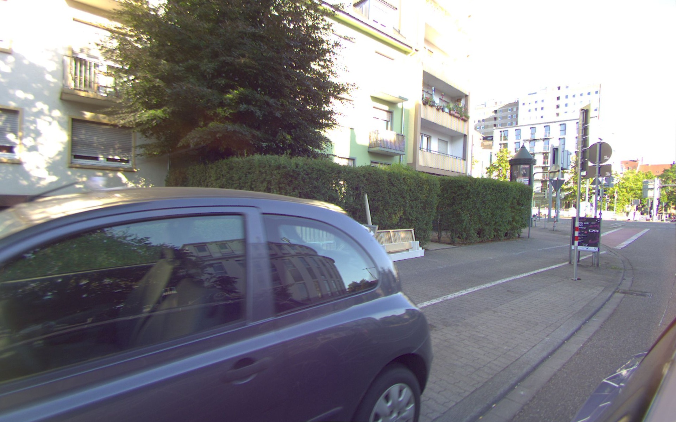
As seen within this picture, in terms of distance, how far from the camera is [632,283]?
7125mm

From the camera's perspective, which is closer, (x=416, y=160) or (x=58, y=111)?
(x=58, y=111)

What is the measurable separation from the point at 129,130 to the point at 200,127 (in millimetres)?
2970

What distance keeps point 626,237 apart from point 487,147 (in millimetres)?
67073

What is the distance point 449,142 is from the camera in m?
26.1

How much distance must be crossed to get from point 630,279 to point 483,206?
564 centimetres

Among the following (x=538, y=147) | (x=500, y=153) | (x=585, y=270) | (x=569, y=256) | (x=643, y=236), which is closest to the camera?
(x=585, y=270)

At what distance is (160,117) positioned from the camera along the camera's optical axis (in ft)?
25.9

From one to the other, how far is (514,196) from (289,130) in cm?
988

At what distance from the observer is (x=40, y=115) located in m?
10.3

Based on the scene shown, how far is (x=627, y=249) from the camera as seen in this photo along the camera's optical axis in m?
12.5

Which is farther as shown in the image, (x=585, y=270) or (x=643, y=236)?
(x=643, y=236)

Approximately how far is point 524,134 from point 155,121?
80.8m

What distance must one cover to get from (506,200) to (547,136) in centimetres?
6984

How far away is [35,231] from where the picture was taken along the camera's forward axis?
1055 millimetres

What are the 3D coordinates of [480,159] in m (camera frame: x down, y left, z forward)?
(-9.07, -29.33, 69.81)

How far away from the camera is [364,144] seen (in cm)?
1897

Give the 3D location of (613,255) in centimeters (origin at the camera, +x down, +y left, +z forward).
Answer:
(146, -874, 1090)

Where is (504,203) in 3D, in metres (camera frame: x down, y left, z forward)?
(-0.15, -6.82, 13.95)

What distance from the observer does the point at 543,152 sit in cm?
7205

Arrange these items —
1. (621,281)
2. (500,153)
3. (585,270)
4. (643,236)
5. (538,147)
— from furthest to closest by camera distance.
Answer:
(538,147), (500,153), (643,236), (585,270), (621,281)

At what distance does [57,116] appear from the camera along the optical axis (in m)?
10.6

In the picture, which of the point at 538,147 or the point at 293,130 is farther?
the point at 538,147
